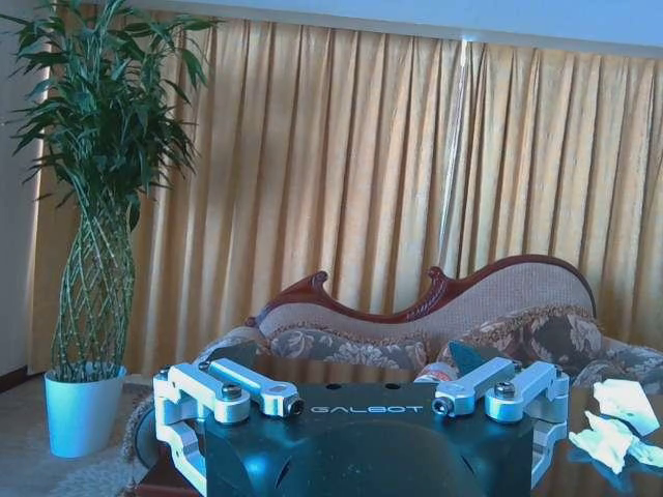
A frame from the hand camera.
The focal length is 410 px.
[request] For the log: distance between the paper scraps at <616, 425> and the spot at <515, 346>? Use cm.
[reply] roughly 124.0 centimeters
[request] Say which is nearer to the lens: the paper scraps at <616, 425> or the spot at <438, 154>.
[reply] the paper scraps at <616, 425>
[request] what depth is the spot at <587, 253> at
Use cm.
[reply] roughly 258.2 centimeters
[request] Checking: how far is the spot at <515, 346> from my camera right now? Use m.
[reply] roughly 1.736 meters
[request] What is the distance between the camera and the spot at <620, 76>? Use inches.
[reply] roughly 100.8 inches
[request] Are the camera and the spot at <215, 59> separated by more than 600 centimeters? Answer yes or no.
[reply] no
